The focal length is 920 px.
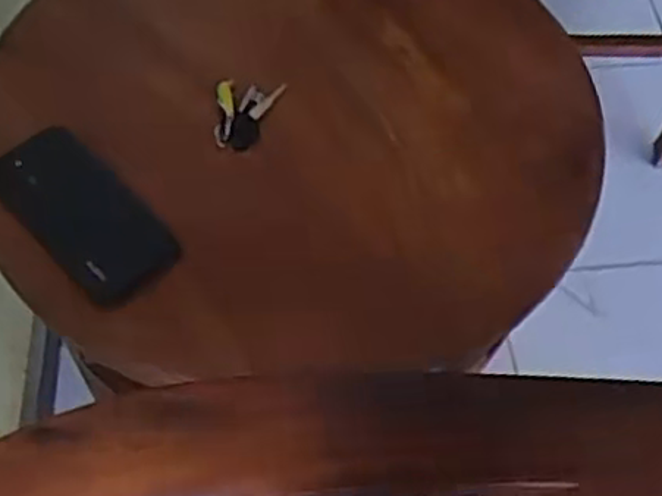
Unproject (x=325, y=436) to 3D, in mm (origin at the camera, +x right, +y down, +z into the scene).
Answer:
(-3, 92, 452)

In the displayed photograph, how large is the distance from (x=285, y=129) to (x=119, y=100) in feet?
0.459

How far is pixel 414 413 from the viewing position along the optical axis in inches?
18.90

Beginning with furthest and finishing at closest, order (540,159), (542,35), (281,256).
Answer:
(542,35) → (540,159) → (281,256)

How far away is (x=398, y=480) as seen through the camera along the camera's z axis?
0.460 m

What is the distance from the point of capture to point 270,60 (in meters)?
0.773

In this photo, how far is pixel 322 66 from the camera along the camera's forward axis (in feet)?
2.544

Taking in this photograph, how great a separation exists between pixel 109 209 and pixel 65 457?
1.023 ft

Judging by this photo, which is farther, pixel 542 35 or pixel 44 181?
pixel 542 35

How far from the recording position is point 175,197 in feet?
2.295

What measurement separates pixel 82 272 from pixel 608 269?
36.59 inches

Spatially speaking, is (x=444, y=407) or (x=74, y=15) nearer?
(x=444, y=407)

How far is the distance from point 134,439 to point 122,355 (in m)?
0.231

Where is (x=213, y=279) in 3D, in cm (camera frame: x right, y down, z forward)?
(-8.5, 2.3, 66.7)

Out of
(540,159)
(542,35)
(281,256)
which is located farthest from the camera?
(542,35)

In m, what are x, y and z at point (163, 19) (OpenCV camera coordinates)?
(-0.144, -0.197, 0.791)

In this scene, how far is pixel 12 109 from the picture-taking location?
74.4 cm

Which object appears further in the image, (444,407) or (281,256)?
(281,256)

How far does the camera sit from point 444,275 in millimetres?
662

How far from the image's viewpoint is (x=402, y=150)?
734 millimetres

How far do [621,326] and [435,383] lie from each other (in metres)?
0.913

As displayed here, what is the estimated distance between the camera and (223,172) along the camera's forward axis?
71.6 cm

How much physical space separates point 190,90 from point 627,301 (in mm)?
827
